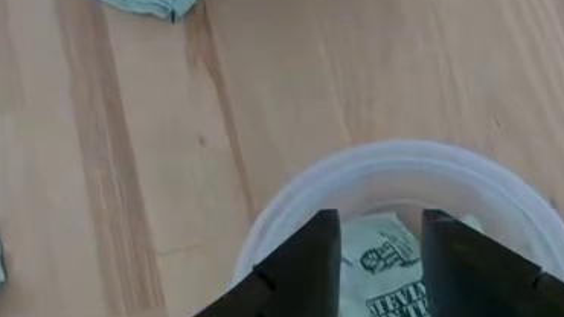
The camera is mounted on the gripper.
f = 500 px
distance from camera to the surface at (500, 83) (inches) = 7
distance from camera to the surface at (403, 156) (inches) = 6
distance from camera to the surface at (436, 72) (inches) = 8
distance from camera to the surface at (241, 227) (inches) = 8
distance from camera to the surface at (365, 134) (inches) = 8
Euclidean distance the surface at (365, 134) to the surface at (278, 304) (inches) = 6
